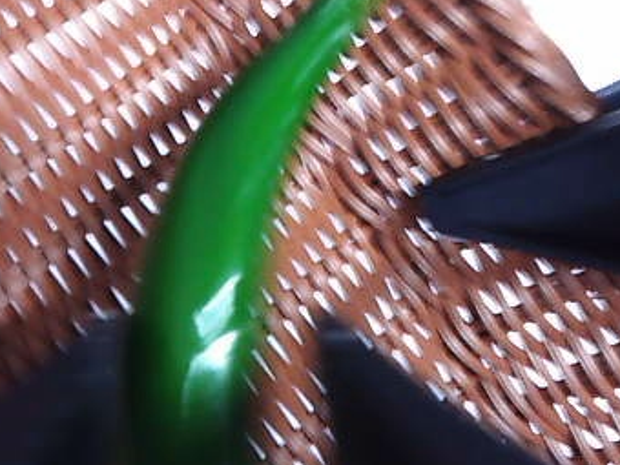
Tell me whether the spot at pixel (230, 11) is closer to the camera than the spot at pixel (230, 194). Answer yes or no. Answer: No
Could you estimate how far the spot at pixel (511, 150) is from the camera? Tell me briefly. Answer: Roughly 195 mm.
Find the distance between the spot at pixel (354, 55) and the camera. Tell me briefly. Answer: Estimated at 205 mm.
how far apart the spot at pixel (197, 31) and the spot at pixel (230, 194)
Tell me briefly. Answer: Estimated: 83 mm.
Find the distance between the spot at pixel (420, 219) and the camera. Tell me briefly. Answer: Looks like 219 mm.
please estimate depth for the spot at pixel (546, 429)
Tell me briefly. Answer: Maybe 227 mm.
